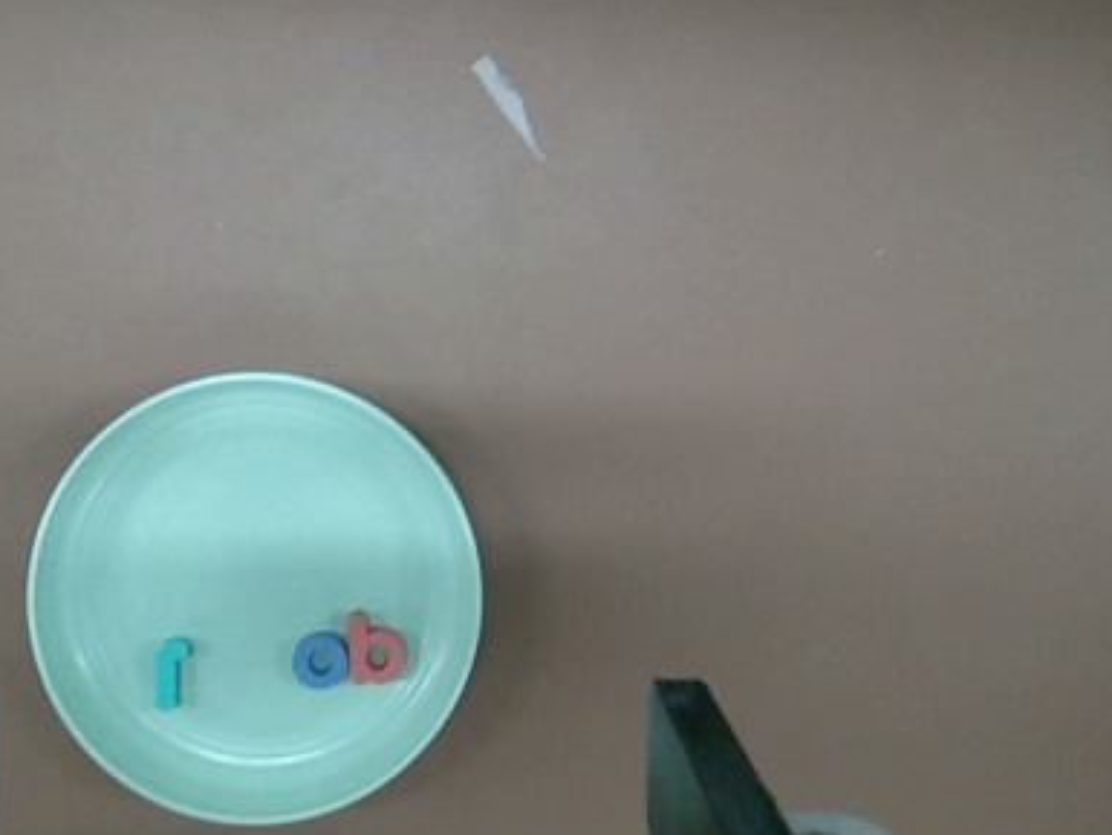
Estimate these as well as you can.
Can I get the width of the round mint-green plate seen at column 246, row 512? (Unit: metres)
0.197 m
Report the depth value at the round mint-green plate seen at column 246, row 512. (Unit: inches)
20.0 in
